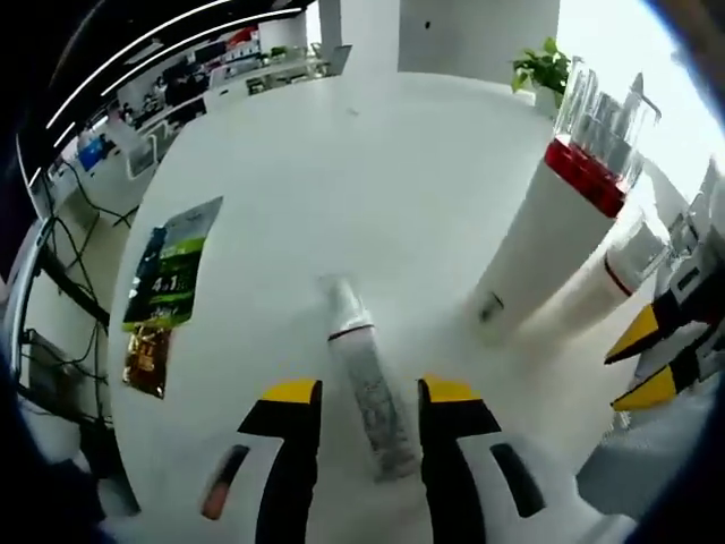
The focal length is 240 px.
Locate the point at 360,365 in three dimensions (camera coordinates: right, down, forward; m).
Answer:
(-0.003, 0.047, 0.115)

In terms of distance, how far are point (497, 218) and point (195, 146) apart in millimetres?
588

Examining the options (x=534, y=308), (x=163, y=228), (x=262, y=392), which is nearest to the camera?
(x=534, y=308)

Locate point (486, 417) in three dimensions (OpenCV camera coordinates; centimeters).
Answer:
(4.3, 5.3, 6.7)

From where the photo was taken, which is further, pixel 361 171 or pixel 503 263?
pixel 361 171

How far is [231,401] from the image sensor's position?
0.122 metres

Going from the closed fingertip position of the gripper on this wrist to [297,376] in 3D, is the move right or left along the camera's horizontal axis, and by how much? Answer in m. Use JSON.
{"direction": "left", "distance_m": 0.040}

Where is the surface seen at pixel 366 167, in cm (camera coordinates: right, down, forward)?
(-0.1, -12.4, 26.6)

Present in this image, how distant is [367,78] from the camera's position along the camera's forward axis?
0.686m

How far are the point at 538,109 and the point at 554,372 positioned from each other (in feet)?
3.676

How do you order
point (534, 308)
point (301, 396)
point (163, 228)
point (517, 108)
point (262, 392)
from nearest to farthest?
point (301, 396) → point (534, 308) → point (262, 392) → point (163, 228) → point (517, 108)

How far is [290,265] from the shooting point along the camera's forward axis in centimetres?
18.3

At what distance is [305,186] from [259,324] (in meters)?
0.159

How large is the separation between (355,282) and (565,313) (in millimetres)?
182

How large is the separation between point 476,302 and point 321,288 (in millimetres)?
108

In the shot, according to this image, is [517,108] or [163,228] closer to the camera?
[163,228]

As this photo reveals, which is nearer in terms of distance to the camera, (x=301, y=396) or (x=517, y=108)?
(x=301, y=396)

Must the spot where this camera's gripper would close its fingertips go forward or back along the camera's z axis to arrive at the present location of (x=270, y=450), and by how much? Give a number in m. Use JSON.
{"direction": "back", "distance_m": 0.073}

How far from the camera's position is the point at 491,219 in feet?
0.700

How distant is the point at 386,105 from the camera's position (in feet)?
1.419

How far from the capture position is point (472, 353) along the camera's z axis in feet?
0.463

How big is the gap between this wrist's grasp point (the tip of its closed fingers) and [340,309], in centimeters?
3.3

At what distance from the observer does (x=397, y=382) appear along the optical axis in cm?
13.3

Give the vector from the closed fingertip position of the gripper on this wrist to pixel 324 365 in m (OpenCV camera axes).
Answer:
(-0.024, 0.007, 0.015)

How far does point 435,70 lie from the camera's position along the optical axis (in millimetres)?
1988

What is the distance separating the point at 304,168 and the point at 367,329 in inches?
8.88

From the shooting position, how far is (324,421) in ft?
0.391
